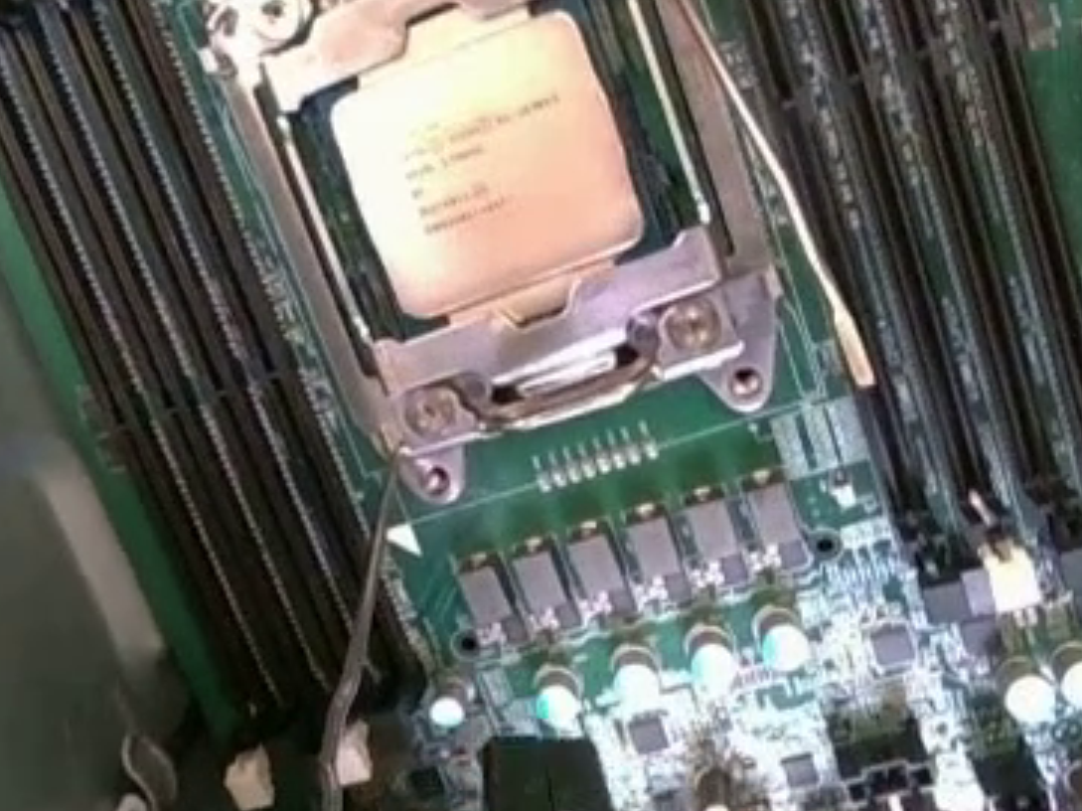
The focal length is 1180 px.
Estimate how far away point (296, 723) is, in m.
0.221
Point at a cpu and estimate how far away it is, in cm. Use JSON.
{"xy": [484, 168], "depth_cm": 18.9}
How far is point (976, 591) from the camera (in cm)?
18.6
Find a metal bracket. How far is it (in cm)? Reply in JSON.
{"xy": [570, 329], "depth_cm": 19.3}
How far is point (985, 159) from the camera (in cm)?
18.0
